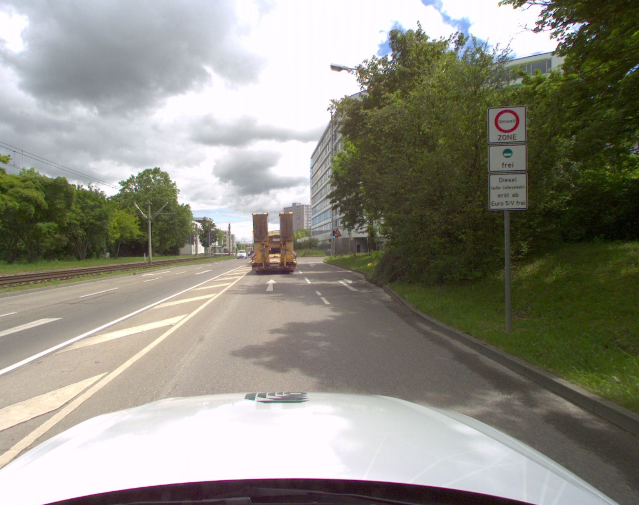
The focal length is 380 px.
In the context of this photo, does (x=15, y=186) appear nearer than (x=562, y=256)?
No

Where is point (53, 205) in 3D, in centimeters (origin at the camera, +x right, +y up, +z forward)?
(-2295, 399, 2993)

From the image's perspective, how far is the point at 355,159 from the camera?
13559 millimetres

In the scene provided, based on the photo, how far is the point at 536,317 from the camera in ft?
25.1

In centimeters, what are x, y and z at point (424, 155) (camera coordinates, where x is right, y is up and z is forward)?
(301, 284, 1169)

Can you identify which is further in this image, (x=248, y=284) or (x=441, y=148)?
(x=248, y=284)

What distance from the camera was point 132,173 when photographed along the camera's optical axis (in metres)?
70.5

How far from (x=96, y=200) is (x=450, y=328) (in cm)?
4130

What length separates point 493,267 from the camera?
11.0 m

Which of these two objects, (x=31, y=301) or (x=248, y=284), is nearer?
(x=31, y=301)

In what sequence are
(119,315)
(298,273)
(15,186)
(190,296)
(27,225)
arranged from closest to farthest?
(119,315)
(190,296)
(298,273)
(15,186)
(27,225)

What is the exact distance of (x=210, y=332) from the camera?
665cm

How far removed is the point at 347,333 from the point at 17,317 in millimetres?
7524

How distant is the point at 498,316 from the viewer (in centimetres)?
758

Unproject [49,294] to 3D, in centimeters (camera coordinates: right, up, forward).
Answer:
(-952, -147, 1227)

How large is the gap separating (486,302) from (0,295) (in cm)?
1486

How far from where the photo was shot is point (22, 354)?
5.08 meters

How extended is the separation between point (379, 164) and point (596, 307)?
21.7ft

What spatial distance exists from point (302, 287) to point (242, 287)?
221cm

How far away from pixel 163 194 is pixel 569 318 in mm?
70913

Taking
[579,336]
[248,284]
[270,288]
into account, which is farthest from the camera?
[248,284]

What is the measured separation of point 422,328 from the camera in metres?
7.46

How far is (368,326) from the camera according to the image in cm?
747
